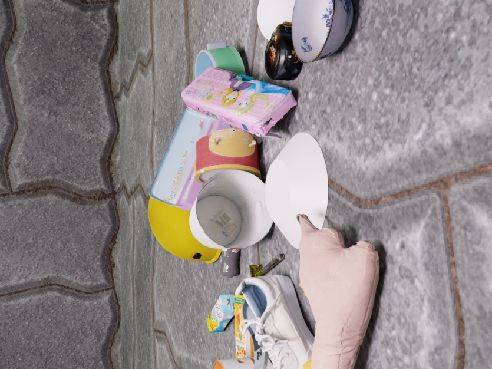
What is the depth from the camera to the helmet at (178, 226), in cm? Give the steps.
Opposite edges: (151, 197), (202, 261)
True size across the view ≈ 18.9 cm
Size in the image = √((202 − 151)² + (261 − 197)²) = 82 px
Focal length ≈ 540 px
Depth = focal length × true size / size in the image = 540 × 18.9 / 82 = 124.5 cm
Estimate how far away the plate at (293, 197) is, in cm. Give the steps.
Opposite edges: (297, 133), (297, 249)
True size across the view ≈ 17.3 cm
Size in the image = 249 − 133 = 116 px
Depth = focal length × true size / size in the image = 540 × 17.3 / 116 = 80.5 cm
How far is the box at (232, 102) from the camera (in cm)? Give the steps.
Opposite edges: (188, 84), (283, 116)
True size across the view ≈ 16.7 cm
Size in the image = √((283 − 188)² + (116 − 84)²) = 100 px
Depth = focal length × true size / size in the image = 540 × 16.7 / 100 = 90.2 cm
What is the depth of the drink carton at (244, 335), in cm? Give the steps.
Opposite edges: (244, 295), (246, 357)
True size across the view ≈ 10.9 cm
Size in the image = √((246 − 244)² + (357 − 295)²) = 62 px
Depth = focal length × true size / size in the image = 540 × 10.9 / 62 = 94.9 cm
